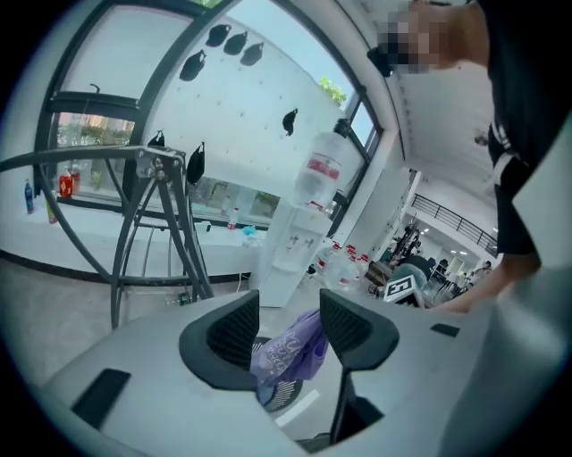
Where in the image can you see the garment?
[290, 350]

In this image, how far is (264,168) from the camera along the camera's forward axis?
3.767ft

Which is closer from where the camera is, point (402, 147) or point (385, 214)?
point (385, 214)

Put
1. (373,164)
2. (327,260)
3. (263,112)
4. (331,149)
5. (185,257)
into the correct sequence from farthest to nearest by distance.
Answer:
(373,164), (327,260), (263,112), (331,149), (185,257)

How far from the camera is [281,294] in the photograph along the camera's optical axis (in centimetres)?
96.5

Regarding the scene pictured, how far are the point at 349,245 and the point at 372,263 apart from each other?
50.45 inches

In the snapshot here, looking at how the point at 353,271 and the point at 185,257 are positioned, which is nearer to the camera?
the point at 185,257

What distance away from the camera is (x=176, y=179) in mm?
223

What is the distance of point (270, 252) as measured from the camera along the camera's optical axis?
33.65 inches

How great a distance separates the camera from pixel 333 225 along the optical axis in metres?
2.323

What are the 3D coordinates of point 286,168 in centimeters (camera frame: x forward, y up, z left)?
(127.6, 58.8, 3.3)

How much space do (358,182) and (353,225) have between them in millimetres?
731

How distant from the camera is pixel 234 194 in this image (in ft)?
3.736

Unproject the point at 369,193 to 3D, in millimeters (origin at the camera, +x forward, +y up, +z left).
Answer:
(1946, 546, -1280)

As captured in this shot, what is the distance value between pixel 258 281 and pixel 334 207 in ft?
5.879

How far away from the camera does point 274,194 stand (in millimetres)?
1360

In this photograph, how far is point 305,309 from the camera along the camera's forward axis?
1138mm

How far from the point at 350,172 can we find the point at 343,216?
2.426 ft
